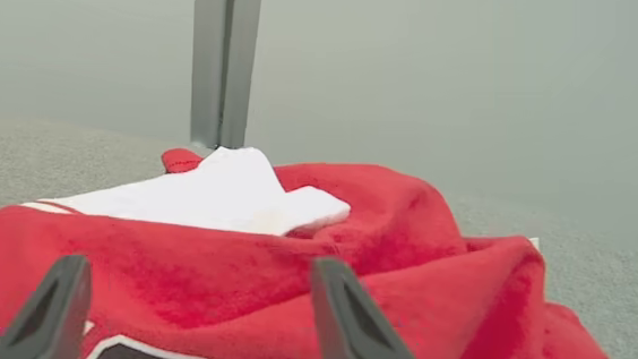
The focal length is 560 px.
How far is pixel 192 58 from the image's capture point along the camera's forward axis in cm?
70.7

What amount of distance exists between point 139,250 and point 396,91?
0.551 meters

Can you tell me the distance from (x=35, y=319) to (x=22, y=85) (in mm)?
770

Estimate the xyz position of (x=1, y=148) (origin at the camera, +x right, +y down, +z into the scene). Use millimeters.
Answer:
(-228, -24, 372)

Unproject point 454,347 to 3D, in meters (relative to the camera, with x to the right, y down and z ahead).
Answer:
(0.048, 0.061, 0.215)

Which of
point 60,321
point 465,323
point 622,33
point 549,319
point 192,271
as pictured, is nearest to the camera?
point 60,321

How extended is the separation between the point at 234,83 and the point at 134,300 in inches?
22.02

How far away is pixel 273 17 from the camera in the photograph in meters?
0.679

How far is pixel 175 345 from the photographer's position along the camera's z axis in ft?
0.495

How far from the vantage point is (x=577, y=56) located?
68.0 centimetres

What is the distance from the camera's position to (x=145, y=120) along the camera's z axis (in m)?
0.748

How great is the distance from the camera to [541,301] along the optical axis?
0.247 metres

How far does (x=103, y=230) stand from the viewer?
0.637ft

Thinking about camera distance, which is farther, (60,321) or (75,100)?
(75,100)

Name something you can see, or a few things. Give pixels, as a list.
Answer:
- red fabric (226,317)

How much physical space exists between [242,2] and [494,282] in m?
0.527

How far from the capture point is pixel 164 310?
190 mm

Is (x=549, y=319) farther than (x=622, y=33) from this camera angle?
No
